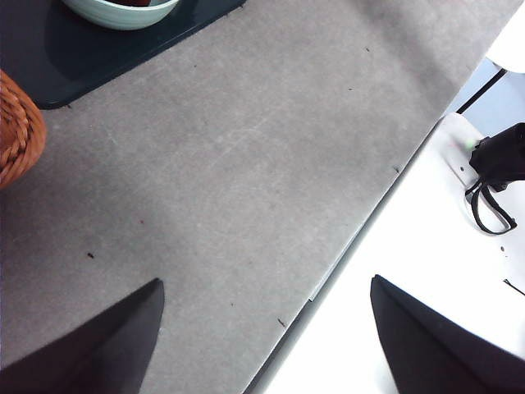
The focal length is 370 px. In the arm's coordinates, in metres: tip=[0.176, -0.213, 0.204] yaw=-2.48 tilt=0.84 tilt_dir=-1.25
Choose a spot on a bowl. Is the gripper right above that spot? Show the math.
Bowl: at (107, 14)
Spot straight below the gripper: (187, 331)
Offset right in the picture ~ -0.090 m
Offset up in the picture ~ 0.231 m
Picture right, in the arm's axes = (cos(yaw), sin(yaw)) = (cos(-2.48), sin(-2.48)) = (-0.789, -0.614)
Picture up, in the arm's axes = (-sin(yaw), cos(yaw)) = (0.614, -0.789)
Move = offset right * picture right + offset up * picture up = -0.090 * (-0.789, -0.614) + 0.231 * (0.614, -0.789) = (0.213, -0.127) m
Target = tip + move = (0.176, -0.213) + (0.213, -0.127) = (0.389, -0.340) m
Length of the move = sqrt(0.213**2 + (-0.127)**2) = 0.248 m
Lined up (within 0.02 m)? 0.248 >= 0.02, so no
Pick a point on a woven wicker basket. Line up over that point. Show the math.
Woven wicker basket: at (22, 126)
Spot straight below the gripper: (187, 331)
Offset right in the picture ~ -0.117 m
Offset up in the picture ~ 0.107 m
Picture right, in the arm's axes = (cos(yaw), sin(yaw)) = (cos(-2.48), sin(-2.48)) = (-0.789, -0.614)
Picture up, in the arm's axes = (-sin(yaw), cos(yaw)) = (0.614, -0.789)
Move = offset right * picture right + offset up * picture up = -0.117 * (-0.789, -0.614) + 0.107 * (0.614, -0.789) = (0.158, -0.013) m
Target = tip + move = (0.176, -0.213) + (0.158, -0.013) = (0.334, -0.226) m
Length of the move = sqrt(0.158**2 + (-0.013)**2) = 0.159 m
Lined up already (within 0.02 m)? 0.159 >= 0.02, so no
